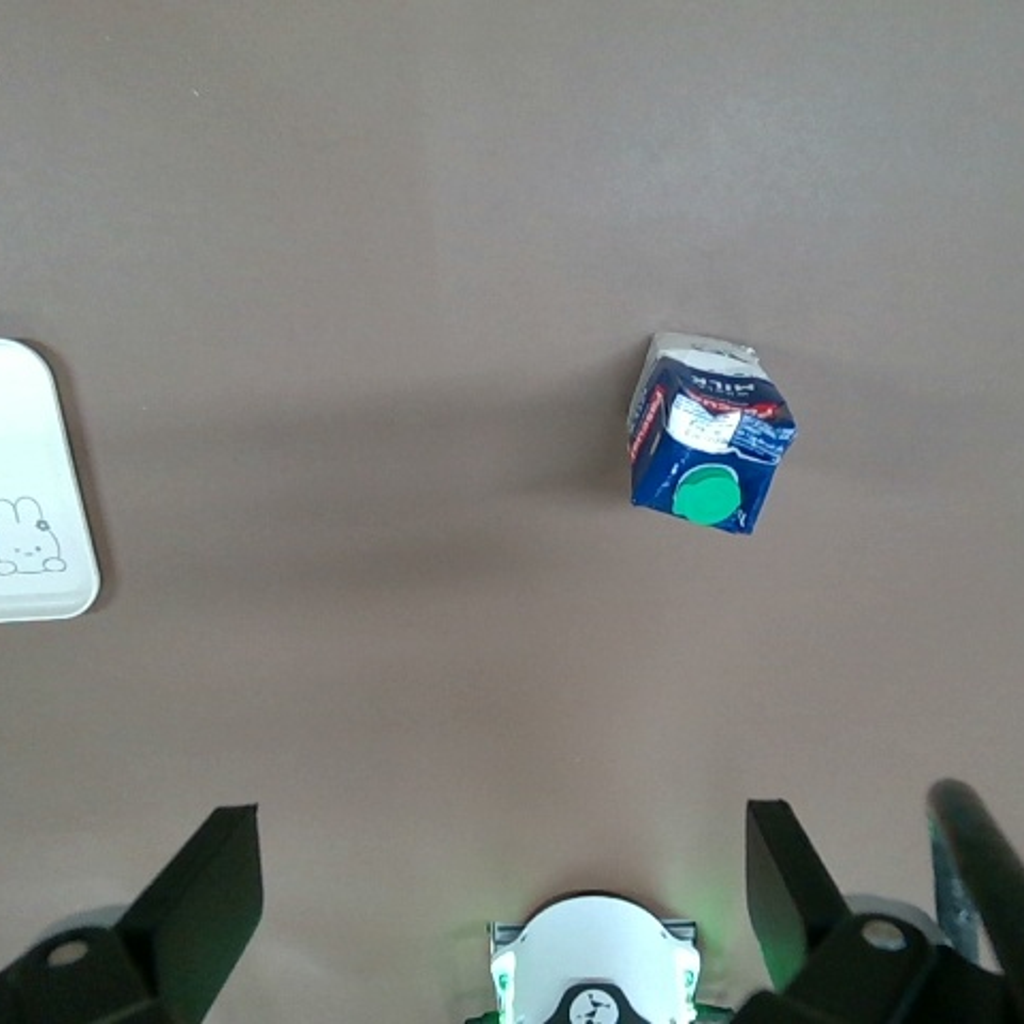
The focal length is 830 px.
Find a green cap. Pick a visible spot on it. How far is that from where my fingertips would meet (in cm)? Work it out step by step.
Where the fingertips would meet: at (503, 815), depth ~ 16.4 cm
Green cap: at (707, 500), depth ~ 42.2 cm
Forward = object depth - fingertip depth = 42.2 - 16.4 = 25.8 cm
Right of the fingertips ~ 8.7 cm
Down from the fingertips ~ -6.7 cm
Distance = sqrt(forward**2 + right**2 + down**2) = sqrt(25.8**2 + 8.7**2 + (-6.7)**2) = 28.0 cm
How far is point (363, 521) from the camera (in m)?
0.64
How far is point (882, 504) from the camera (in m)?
0.62
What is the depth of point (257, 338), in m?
0.60
